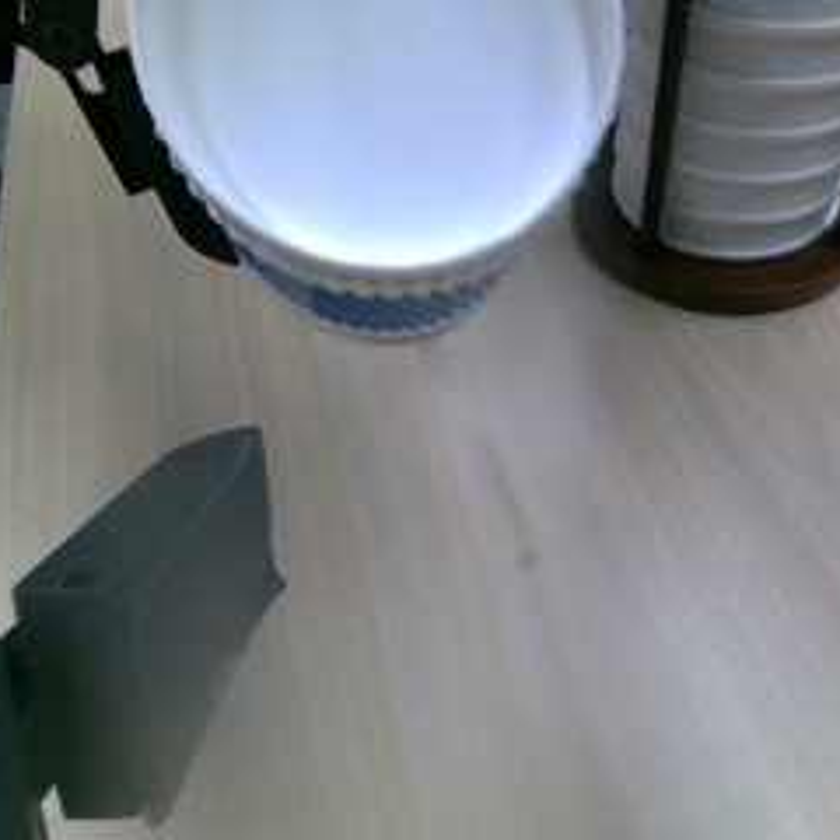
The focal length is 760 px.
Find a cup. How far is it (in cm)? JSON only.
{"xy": [379, 127], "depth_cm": 9.2}
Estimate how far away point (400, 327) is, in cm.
10.6
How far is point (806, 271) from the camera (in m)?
0.245
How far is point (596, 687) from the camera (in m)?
0.186
